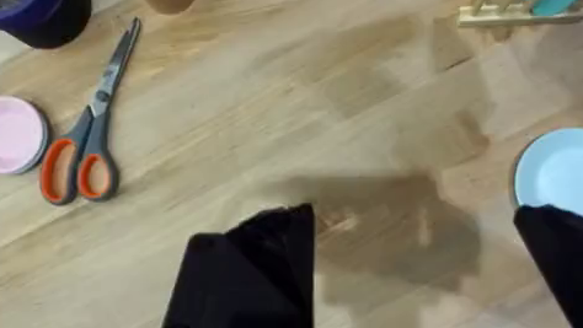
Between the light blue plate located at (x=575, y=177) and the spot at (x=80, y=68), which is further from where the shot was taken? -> I think the spot at (x=80, y=68).
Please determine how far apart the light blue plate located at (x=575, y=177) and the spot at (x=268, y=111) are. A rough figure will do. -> 31 cm or so.
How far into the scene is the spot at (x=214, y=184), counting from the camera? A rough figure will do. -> It's roughly 46 cm from the lens.
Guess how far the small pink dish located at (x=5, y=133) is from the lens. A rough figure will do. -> Looks like 48 cm.
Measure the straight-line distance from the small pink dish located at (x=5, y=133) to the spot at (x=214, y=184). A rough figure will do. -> My estimate is 22 cm.
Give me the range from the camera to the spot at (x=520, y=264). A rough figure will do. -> Looks like 42 cm.
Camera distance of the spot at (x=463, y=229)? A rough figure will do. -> The camera is 43 cm from the spot at (x=463, y=229).
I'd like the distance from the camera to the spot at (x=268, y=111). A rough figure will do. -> Its depth is about 47 cm.
